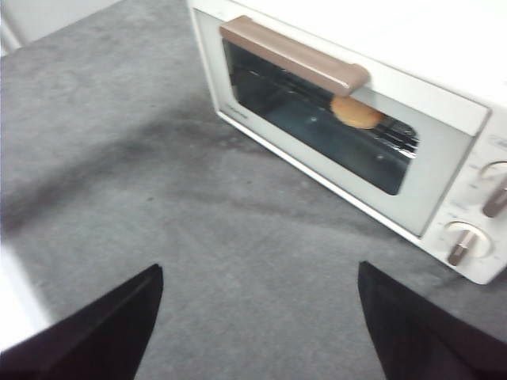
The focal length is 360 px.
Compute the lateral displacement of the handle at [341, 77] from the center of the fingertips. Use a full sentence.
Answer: Compared with the fingertips, the handle at [341, 77] sits off to the side by 0.056 m right.
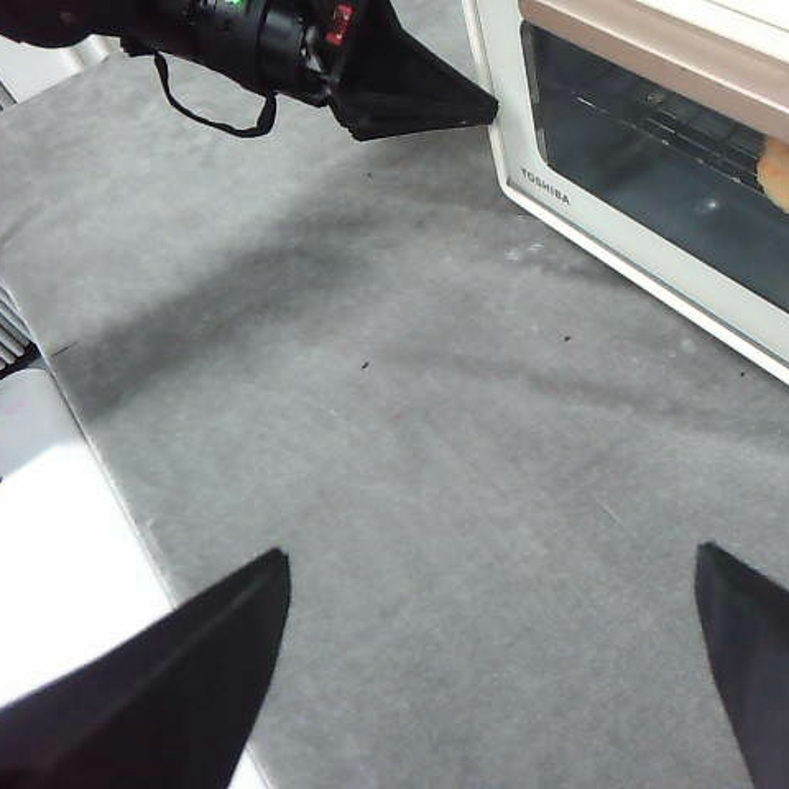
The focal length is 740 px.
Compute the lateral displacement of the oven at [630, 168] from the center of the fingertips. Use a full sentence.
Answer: Compared with the fingertips, the oven at [630, 168] sits off to the side by 0.087 m right.
